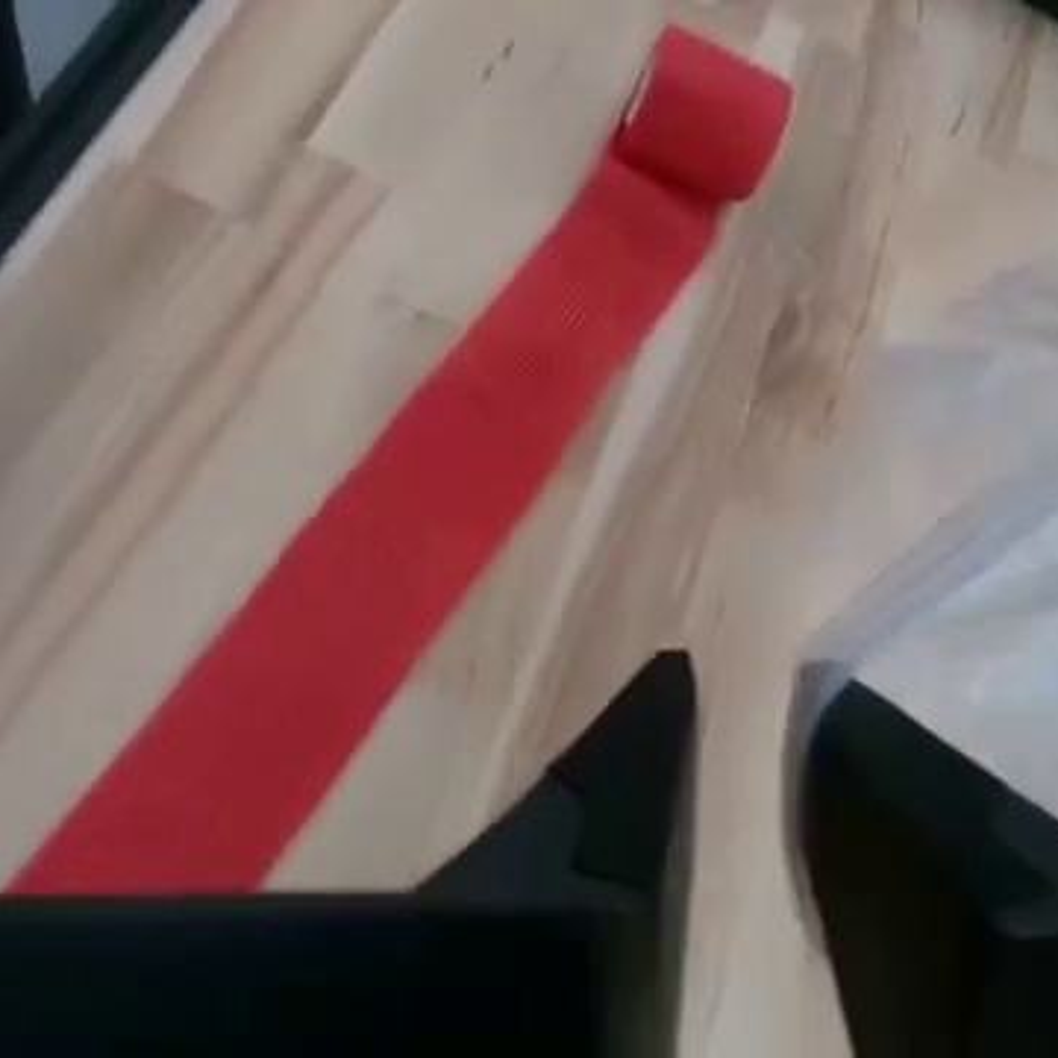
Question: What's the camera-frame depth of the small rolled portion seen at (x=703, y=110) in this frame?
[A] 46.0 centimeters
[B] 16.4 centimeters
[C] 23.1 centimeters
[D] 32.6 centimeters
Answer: D

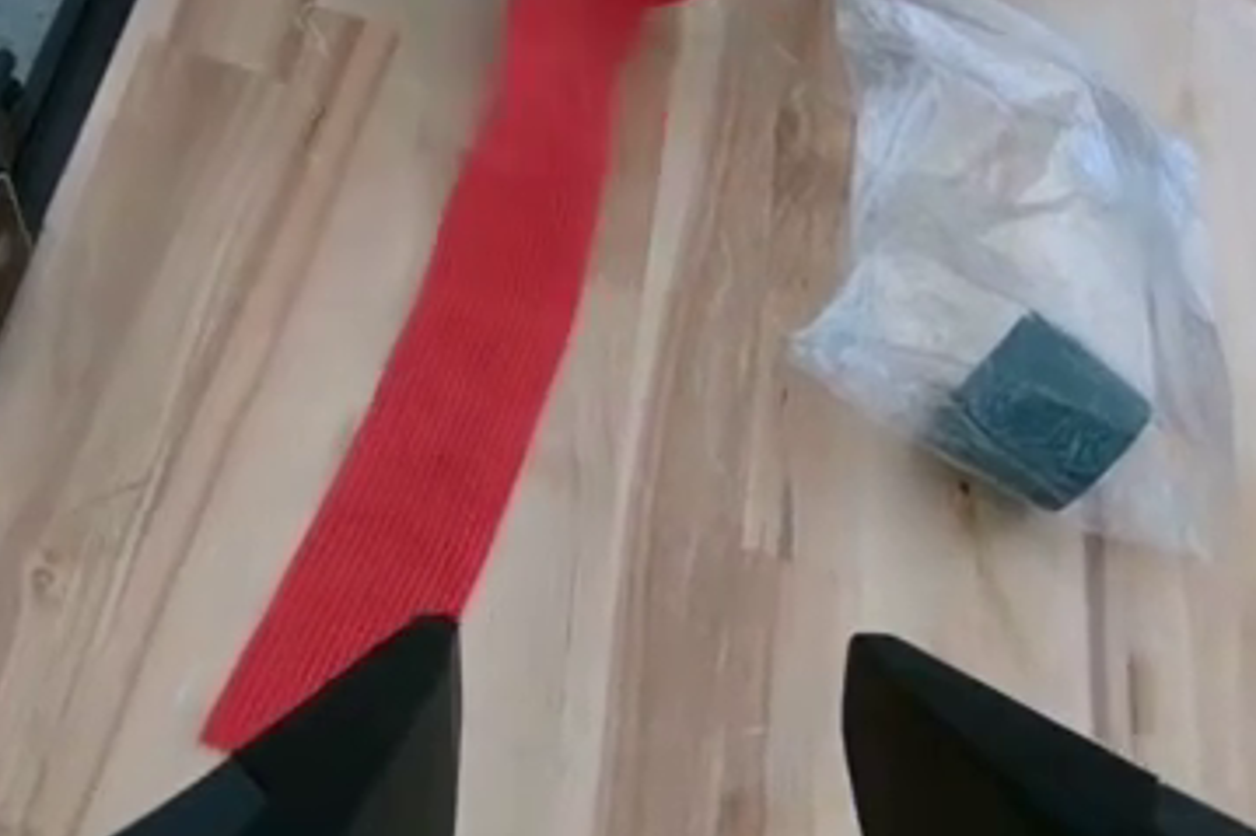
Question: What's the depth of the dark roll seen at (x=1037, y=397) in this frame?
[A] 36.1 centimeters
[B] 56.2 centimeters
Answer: A

